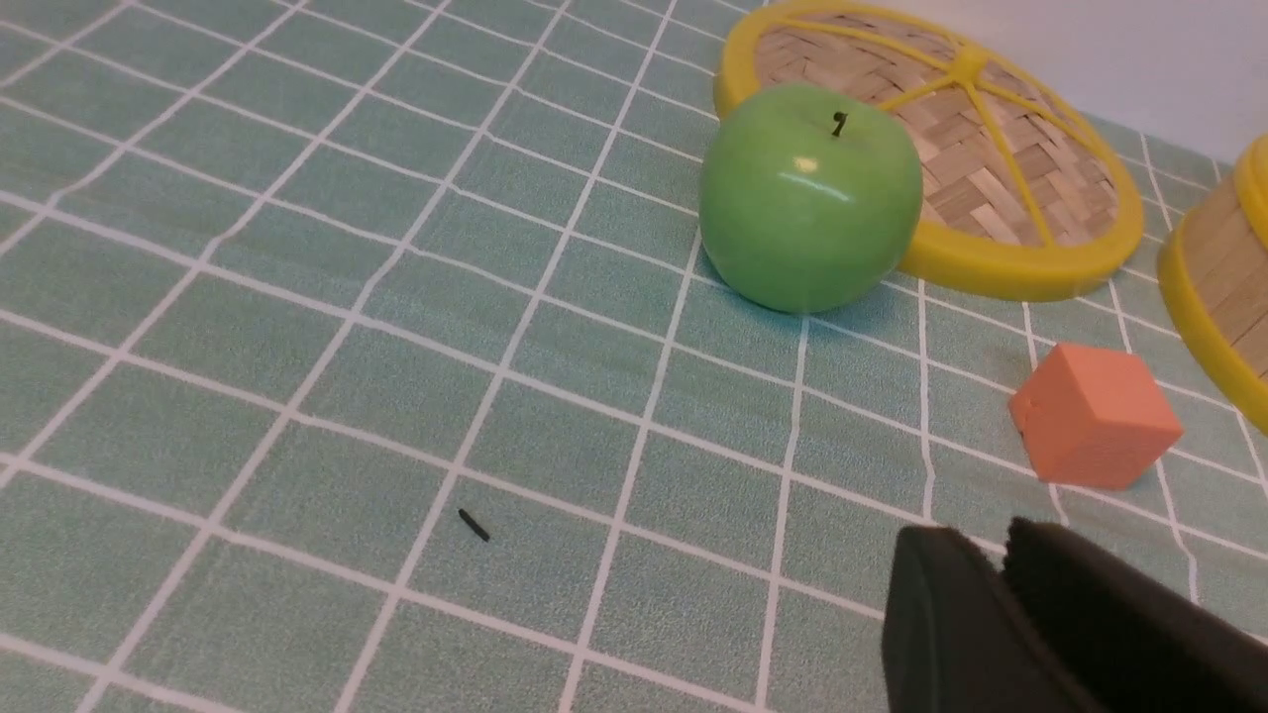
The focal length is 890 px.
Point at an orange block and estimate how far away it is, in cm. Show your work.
Pixel: (1098, 424)
Endpoints: (1035, 470), (1145, 365)
Apparent size = √((1145 - 1035)² + (470 - 365)²) = 152 px
True size ≈ 5.2 cm
Distance = focal length · true size / apparent size = 890 · 5.2 / 152 = 30.4 cm
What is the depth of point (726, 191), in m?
0.30
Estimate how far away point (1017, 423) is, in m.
0.33
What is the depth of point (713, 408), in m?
0.29
